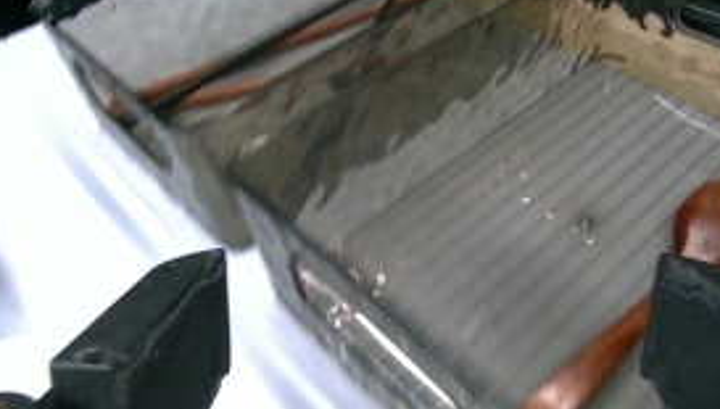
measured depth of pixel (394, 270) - 25.7 centimetres
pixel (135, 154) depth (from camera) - 31.2 centimetres
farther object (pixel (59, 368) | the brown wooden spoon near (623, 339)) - The brown wooden spoon near (623, 339)
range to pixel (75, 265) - 28.2 centimetres
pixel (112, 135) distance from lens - 33.7 centimetres
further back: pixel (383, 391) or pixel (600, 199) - Pixel (600, 199)
